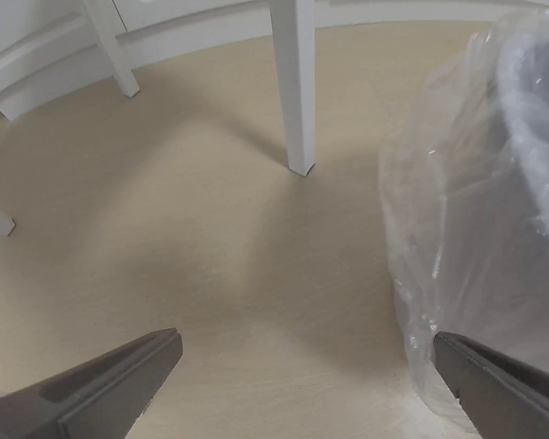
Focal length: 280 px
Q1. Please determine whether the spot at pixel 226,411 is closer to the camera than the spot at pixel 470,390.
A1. no

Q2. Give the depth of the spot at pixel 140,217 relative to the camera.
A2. approximately 34.8 cm

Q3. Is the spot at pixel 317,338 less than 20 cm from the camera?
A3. no

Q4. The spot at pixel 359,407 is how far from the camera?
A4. approximately 23.1 cm

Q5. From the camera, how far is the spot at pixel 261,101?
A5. approximately 41.5 cm

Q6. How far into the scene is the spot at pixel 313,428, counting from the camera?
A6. approximately 22.9 cm

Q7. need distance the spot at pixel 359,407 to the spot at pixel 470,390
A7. approximately 21.4 cm

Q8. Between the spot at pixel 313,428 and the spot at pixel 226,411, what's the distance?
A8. approximately 8.5 cm

